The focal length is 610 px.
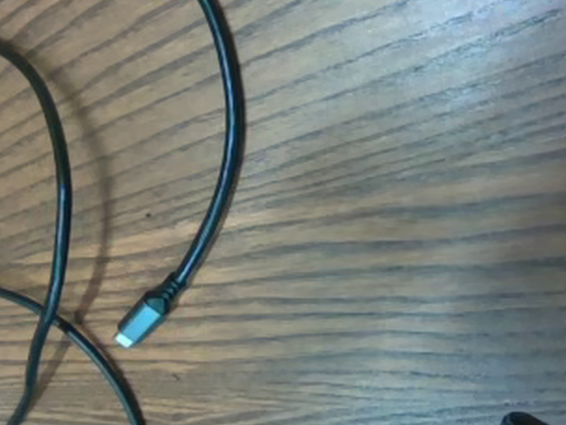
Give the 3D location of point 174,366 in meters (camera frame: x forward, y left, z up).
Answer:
(0.226, 0.042, -0.058)

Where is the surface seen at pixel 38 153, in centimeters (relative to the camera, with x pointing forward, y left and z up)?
(22.6, 9.6, 2.3)

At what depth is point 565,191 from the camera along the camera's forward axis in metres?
0.166

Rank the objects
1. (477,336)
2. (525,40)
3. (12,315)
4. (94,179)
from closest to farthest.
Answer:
(525,40) < (477,336) < (94,179) < (12,315)

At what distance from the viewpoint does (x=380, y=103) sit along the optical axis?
177mm

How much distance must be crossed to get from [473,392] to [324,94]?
99 millimetres

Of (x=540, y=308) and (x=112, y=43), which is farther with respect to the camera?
(x=112, y=43)

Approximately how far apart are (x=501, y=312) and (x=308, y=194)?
64mm

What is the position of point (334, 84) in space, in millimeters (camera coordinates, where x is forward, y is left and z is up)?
(180, -14, 37)

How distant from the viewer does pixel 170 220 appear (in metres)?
0.211

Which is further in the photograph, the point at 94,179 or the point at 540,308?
the point at 94,179

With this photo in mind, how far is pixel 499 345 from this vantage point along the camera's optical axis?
0.596ft

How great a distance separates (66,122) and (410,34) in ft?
0.411

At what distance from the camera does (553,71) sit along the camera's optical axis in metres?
0.161

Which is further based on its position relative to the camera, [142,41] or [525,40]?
[142,41]

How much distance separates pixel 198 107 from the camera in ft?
0.647

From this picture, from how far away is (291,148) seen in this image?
0.190 meters

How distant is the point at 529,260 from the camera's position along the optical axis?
17.4cm

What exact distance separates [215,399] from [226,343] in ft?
0.080

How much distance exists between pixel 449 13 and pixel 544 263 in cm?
7.1

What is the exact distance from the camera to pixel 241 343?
213mm

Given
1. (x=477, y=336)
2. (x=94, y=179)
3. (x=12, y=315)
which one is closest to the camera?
(x=477, y=336)

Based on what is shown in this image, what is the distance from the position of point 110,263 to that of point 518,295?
0.139m
